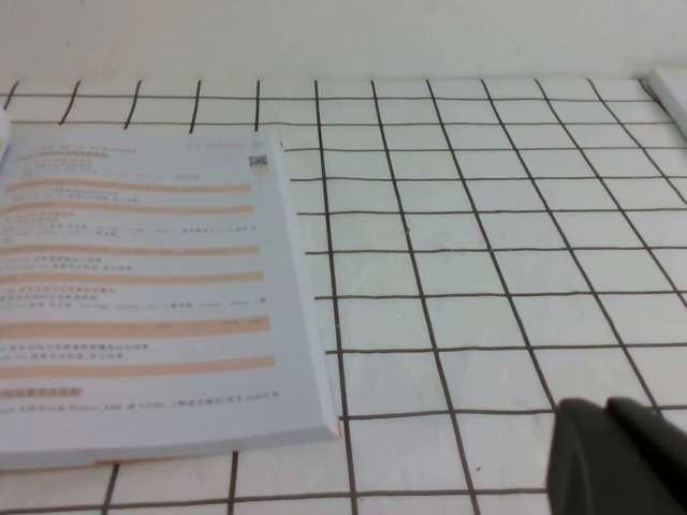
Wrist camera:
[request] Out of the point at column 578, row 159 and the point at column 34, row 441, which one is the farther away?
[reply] The point at column 578, row 159.
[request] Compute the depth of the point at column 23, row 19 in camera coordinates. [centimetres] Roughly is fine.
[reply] 51 cm.
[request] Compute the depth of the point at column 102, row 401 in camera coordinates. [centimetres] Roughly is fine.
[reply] 29 cm.
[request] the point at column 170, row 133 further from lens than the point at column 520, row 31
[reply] No.
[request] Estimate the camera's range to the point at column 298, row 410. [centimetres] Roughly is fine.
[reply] 30 cm.
